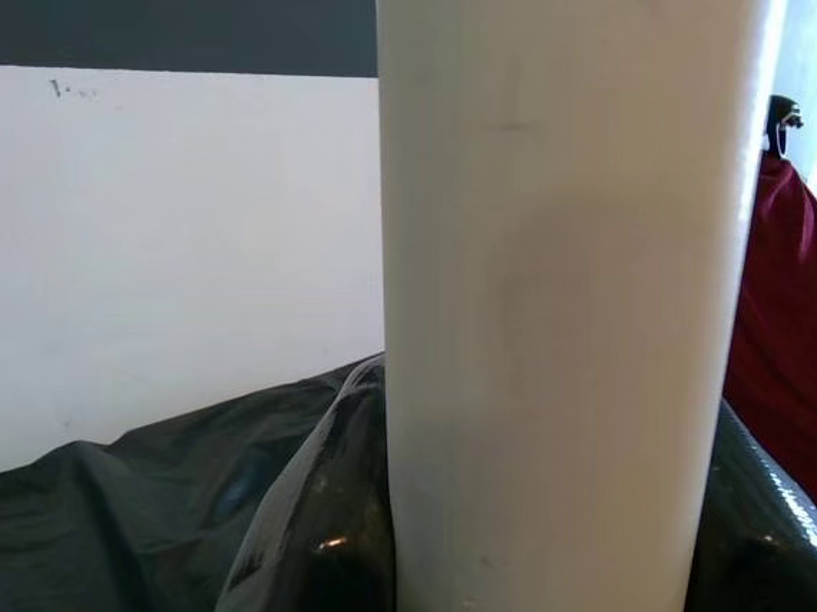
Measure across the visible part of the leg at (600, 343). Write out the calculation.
Actual size ≈ 3.6 cm
Edges: (386, 343), (728, 343)
Apparent size = 728 - 386 = 342 px
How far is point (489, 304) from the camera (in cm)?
5.5
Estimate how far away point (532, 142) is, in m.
0.054
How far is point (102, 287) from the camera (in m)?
0.528
